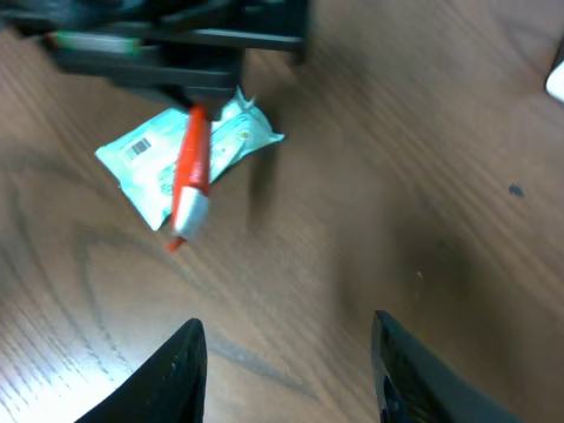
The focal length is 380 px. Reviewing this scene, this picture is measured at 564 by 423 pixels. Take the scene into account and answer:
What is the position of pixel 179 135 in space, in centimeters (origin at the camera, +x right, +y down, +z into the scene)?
(-8.3, -6.1, 30.8)

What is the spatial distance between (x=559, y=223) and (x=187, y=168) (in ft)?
1.12

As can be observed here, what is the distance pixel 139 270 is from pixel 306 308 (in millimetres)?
130

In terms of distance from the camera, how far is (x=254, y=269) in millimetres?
300

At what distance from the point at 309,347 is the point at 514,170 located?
25.4 cm

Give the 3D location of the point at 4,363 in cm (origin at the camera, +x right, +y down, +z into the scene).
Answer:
(-19.0, 10.4, 25.8)

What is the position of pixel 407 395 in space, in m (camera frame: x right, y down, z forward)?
(0.023, 0.034, 0.071)

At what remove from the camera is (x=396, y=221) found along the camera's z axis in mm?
328

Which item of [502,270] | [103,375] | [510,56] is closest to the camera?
[103,375]

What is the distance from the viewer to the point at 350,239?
12.49 inches

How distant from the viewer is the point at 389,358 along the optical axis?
80 mm

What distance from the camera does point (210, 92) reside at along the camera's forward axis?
0.475 feet

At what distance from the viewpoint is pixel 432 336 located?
0.982 feet

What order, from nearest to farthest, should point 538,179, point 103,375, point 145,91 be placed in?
1. point 145,91
2. point 103,375
3. point 538,179

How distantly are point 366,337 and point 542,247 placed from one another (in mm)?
184

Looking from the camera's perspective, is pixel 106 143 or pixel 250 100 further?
pixel 250 100

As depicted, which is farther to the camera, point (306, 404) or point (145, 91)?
point (306, 404)

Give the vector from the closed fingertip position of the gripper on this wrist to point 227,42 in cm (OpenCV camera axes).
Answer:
(-1.7, -8.9, 2.7)

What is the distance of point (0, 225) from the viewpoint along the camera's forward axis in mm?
287

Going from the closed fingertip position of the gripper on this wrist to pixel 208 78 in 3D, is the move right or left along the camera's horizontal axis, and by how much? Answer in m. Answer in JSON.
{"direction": "left", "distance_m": 0.026}

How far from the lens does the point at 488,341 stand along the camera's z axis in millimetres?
304

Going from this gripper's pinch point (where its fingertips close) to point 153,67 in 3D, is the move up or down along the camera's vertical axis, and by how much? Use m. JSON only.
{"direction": "up", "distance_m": 0.085}

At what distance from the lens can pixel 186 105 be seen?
0.18m

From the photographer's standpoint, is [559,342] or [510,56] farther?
[510,56]

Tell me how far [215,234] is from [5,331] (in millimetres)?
161

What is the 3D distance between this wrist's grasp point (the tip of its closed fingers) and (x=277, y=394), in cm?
20.2

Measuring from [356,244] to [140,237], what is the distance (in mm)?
173
